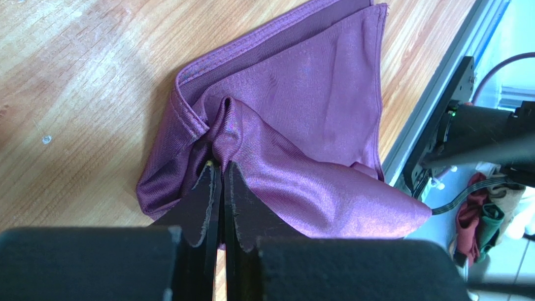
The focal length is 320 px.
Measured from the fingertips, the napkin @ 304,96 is 81 millimetres away.
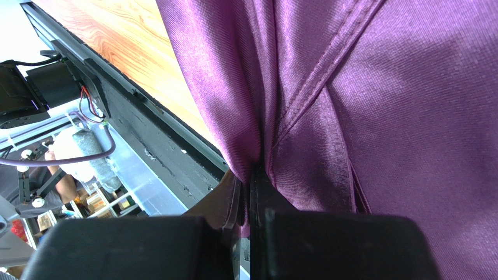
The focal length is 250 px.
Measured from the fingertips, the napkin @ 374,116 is 83 millimetres away.
